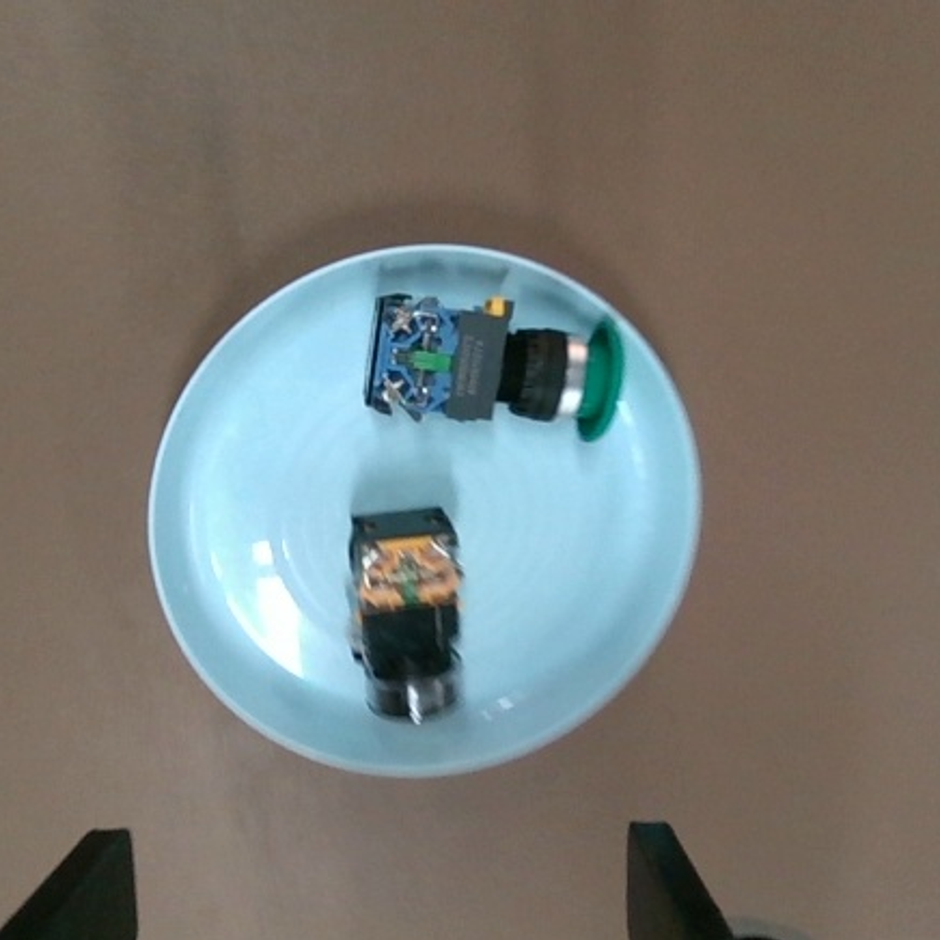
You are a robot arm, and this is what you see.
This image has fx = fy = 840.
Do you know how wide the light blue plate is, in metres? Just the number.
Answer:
0.19
